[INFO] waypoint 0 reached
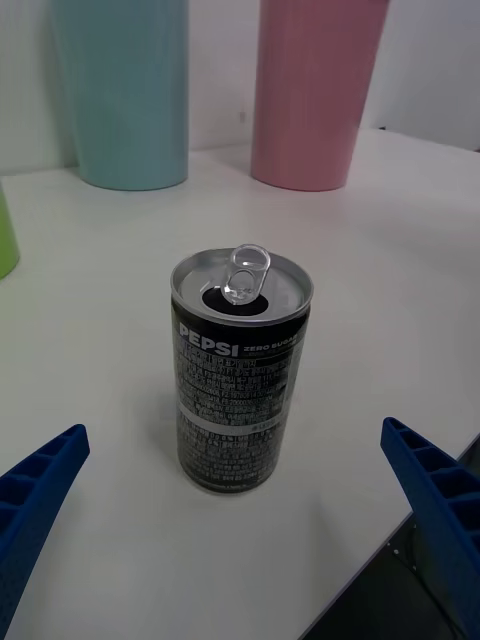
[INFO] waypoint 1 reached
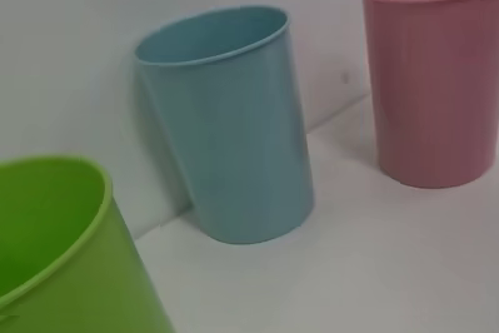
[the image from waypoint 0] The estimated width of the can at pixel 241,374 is 2 in.
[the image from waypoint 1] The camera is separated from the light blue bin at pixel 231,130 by 19 in.
